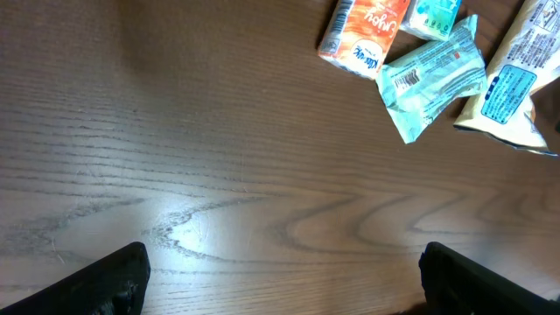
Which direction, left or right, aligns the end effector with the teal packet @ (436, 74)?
Right
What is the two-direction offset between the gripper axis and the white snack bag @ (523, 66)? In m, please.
Right: 0.264 metres and up: 0.027 metres
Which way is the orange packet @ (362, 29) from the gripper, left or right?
Right
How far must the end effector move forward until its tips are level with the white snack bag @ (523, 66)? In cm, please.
24.9 centimetres
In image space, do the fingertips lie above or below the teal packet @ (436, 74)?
Below
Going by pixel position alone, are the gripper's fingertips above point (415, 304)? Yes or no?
Yes
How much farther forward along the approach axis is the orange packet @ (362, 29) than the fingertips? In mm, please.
170 millimetres
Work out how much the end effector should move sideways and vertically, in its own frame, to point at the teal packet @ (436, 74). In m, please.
Right: 0.145 metres and up: 0.026 metres
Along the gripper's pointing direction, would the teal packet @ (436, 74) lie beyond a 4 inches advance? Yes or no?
Yes
